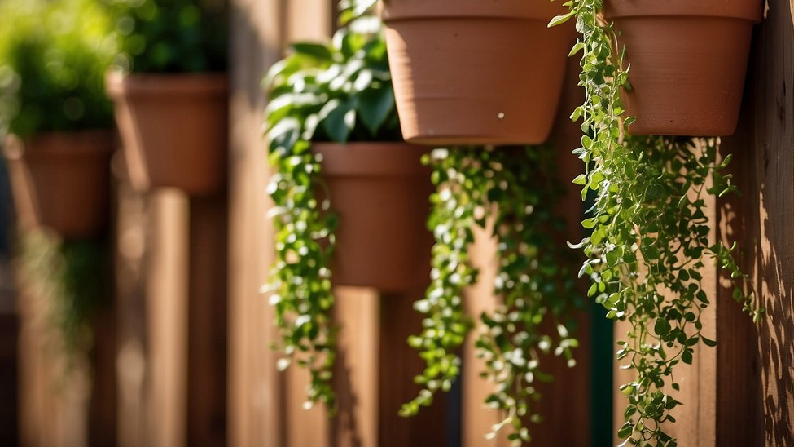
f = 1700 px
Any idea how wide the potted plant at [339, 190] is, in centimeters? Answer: 15.2 cm.
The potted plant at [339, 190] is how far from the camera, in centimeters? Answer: 160.4 cm.
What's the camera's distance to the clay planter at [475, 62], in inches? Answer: 55.7 in.
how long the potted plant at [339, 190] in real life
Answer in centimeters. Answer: 36.6 cm.
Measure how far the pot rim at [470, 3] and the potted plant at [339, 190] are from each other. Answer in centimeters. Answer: 28.3 cm.
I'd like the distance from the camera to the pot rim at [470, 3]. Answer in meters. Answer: 1.406 m.
